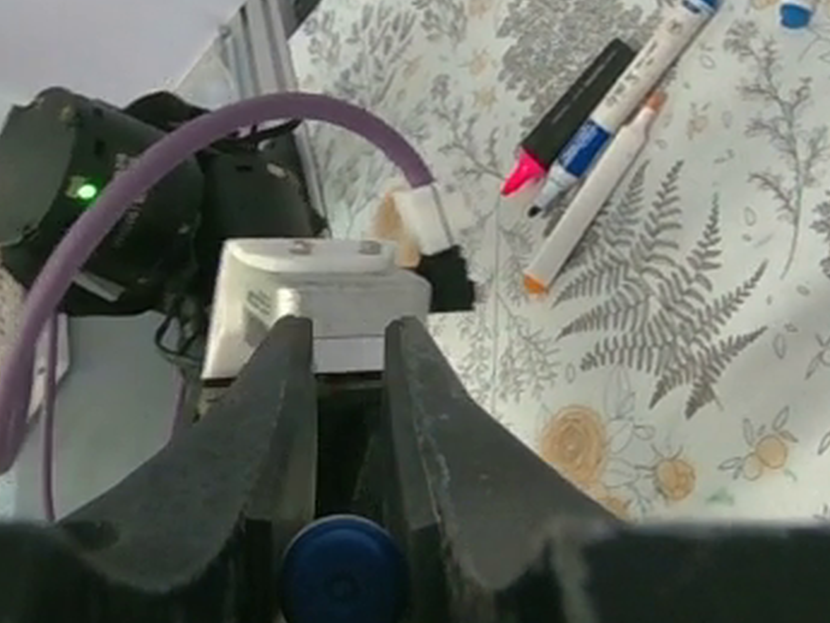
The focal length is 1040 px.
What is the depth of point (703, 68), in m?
0.488
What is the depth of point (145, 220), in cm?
33.6
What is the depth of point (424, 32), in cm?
69.2
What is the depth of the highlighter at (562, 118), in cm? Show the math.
Real size ≈ 9.9 cm
Opposite edges: (503, 196), (623, 41)
Size in pixels = √((623 - 503)² + (196 - 41)²) = 196 px
Depth = focal length × real size / size in pixels = 1040 × 9.9 / 196 = 52.5 cm
